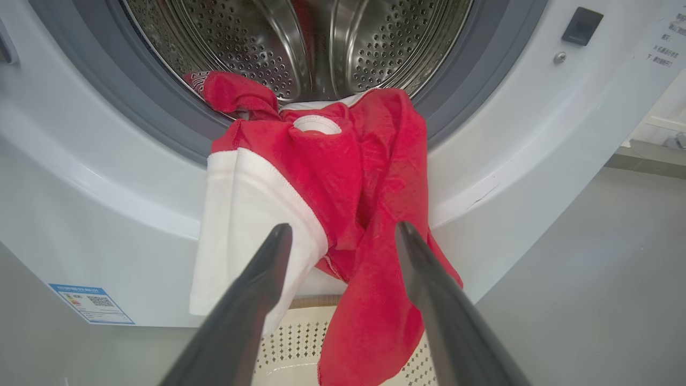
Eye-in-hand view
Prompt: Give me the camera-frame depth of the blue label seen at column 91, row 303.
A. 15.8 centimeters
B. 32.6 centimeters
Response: B

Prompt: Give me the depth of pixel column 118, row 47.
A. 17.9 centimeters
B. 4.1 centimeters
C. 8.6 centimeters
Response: A

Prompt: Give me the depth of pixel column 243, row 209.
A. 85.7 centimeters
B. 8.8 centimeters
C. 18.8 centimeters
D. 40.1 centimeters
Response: C

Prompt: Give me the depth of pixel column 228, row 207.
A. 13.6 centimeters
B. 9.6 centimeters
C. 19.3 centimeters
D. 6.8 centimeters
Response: C

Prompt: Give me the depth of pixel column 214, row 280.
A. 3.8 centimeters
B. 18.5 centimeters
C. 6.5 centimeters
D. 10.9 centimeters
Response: B

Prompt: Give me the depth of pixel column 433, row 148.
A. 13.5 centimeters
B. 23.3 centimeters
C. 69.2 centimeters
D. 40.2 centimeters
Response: B

